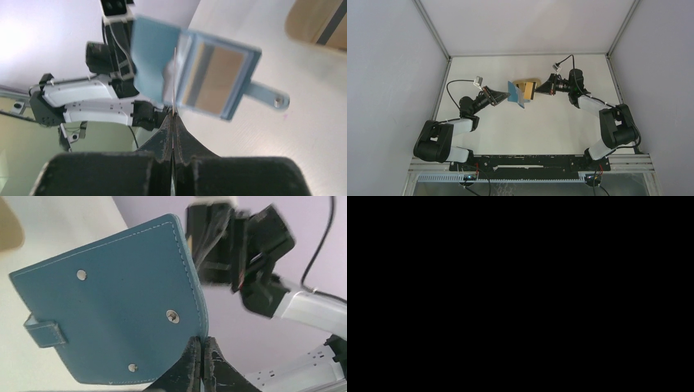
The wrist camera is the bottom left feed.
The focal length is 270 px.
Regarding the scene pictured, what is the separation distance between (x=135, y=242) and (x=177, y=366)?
0.066m

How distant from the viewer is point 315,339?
31.81 inches

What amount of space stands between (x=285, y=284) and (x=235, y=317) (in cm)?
43.4

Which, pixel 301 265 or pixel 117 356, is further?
pixel 301 265

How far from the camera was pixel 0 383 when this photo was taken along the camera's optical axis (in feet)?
0.925

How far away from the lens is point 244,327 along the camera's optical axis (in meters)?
0.849

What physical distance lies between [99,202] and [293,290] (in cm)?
51.4

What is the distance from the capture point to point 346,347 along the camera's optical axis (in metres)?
0.451

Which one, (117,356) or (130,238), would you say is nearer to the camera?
(130,238)

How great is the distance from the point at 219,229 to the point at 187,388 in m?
0.257

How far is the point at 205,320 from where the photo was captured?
137 mm

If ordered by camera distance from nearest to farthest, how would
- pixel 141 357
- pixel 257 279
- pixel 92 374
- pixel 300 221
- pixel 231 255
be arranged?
pixel 141 357
pixel 92 374
pixel 231 255
pixel 257 279
pixel 300 221

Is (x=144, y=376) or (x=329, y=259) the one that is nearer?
(x=144, y=376)

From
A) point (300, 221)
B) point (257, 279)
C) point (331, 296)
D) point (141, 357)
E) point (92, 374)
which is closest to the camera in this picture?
point (141, 357)

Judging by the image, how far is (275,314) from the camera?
0.416 metres

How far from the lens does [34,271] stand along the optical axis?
0.532 feet

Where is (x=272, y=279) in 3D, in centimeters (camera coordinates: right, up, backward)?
(15.6, 2.3, -41.8)

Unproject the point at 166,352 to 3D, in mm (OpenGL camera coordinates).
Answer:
(-3, -33, -154)

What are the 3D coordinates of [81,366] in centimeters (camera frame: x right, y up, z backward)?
(-5.9, -4.8, -18.4)

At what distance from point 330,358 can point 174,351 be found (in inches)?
17.39

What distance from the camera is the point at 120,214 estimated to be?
2.632 feet

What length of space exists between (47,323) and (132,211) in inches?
27.75

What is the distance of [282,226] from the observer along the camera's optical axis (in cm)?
35.6
